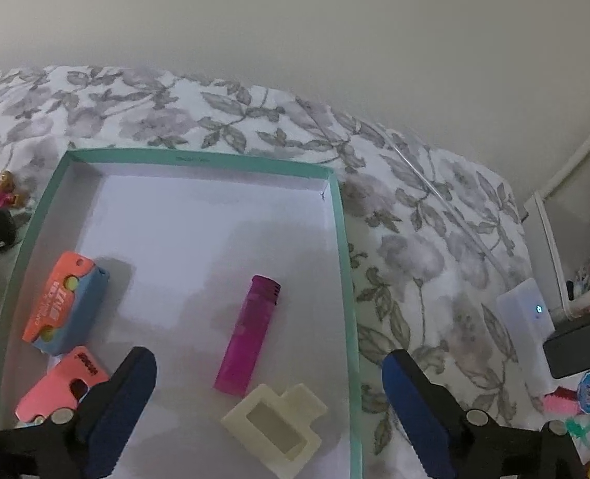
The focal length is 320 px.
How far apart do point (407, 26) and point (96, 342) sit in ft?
1.36

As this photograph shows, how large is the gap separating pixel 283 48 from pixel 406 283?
288mm

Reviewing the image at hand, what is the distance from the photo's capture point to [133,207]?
227mm

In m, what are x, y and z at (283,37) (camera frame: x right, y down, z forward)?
(-0.008, -0.234, 0.317)

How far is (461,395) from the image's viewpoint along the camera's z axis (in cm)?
21.1

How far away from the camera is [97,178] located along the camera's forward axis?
23.2 cm

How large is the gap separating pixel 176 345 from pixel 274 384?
0.07 metres

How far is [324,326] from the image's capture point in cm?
21.4

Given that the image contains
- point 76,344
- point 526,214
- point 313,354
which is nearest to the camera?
point 76,344

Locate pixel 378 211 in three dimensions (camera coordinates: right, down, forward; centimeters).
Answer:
(7.7, -2.6, 28.5)

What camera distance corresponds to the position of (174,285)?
0.668 ft

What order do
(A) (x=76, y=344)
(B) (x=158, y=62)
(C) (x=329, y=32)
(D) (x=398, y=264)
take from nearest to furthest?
(A) (x=76, y=344) → (D) (x=398, y=264) → (C) (x=329, y=32) → (B) (x=158, y=62)

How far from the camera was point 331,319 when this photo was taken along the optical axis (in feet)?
0.71

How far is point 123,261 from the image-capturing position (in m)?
0.20

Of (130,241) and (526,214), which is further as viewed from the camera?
(526,214)

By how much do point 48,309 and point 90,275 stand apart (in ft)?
0.12

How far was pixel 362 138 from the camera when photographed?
1.112 feet

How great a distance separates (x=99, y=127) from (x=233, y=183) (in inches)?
6.42

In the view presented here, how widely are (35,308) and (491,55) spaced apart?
49.6 centimetres

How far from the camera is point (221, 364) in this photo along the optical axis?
0.591 feet

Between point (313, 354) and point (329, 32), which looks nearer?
point (313, 354)

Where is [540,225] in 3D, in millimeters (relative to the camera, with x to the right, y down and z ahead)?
(374, -29, 379)

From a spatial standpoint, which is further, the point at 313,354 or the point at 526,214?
the point at 526,214
